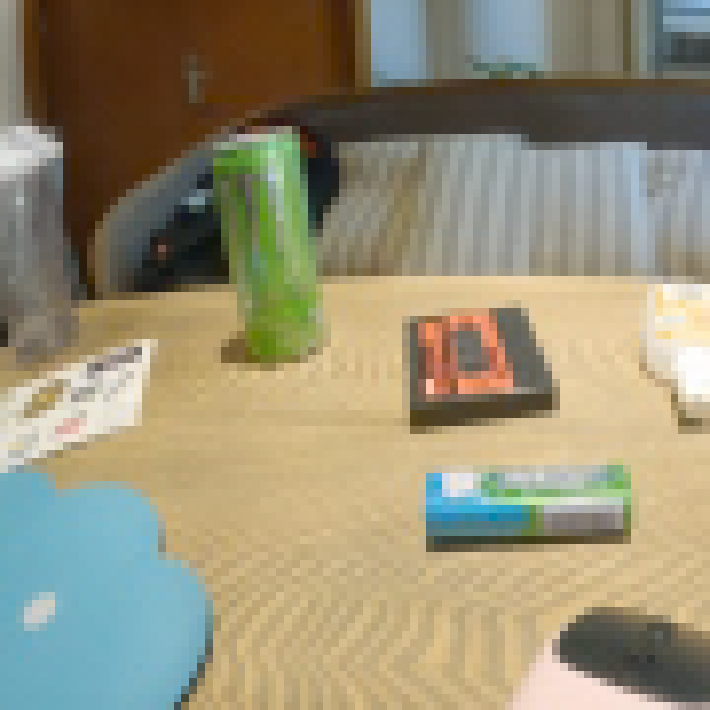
**Pixel (x=579, y=382) and pixel (x=122, y=564): which is further from the camera? Tell me briefly.**
Pixel (x=579, y=382) is deeper.

**How far away does the dark red-and-black box sit from the point where this was shot? Tell me briefly. Write "not visible" for anything that's not in the picture.**
Close to 390 millimeters.

**Determine whether pixel (x=106, y=611) is located at a distance greater than 200 millimeters from the camera.**
yes

**distance camera the light blue cloud-shaped mouse mat
Tell me briefly. Write "not visible" for anything that's not in the picture.**
The light blue cloud-shaped mouse mat sits about 293 millimeters away.

**Give a pixel on a printed paper, and its distance along the optical axis in millimeters. Write "not visible" for anything that's not in the picture.**
(x=27, y=414), 506 millimeters

